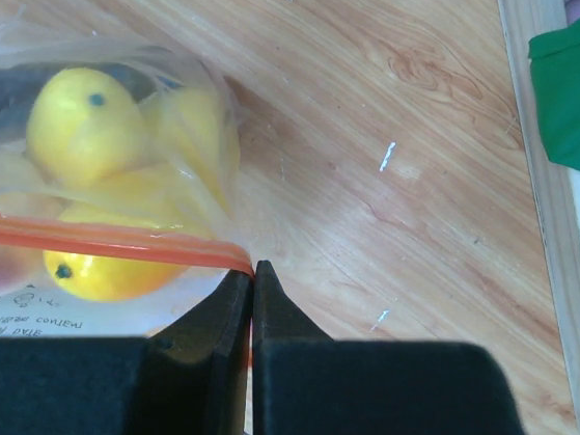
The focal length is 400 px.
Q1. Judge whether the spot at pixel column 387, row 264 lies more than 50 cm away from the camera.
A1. no

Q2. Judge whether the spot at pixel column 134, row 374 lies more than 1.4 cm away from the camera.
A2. yes

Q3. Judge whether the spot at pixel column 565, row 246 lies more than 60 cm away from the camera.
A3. no

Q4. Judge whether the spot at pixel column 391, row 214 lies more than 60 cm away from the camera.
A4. no

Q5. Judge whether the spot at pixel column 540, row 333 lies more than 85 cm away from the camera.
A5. no

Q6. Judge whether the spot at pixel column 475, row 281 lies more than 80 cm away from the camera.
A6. no

